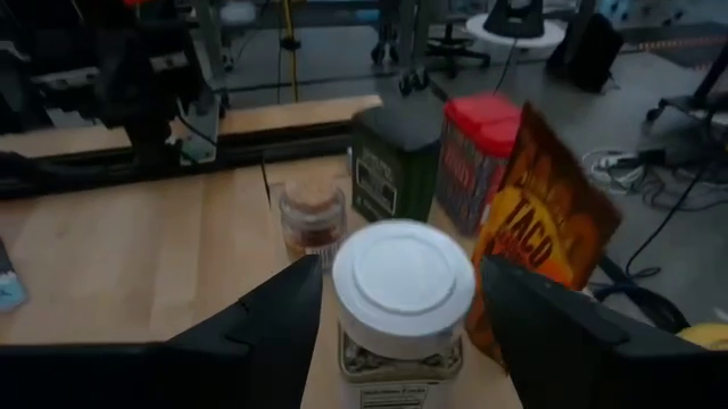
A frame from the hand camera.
Stitching this image onto the left end of a panorama, would the orange taco packet @ x=546, y=227 sit nearer the stitch line than the far edge?
Yes
If each half of the frame held a separate inventory, which half's inventory, right or left, would contain the red-lidded tin @ x=478, y=159?
Right
To line up the gripper with the small amber jar @ x=312, y=216, which way, right or left, should the gripper be moved in the camera's view?
Left
Which way, left or right in the camera's view, would the orange taco packet @ x=546, y=227 move if kicked on the side turned away from the small amber jar @ x=312, y=216?
Left
If you ran np.fliplr on the photo, which side would the red-lidded tin @ x=478, y=159 appear on, right or left?
Left
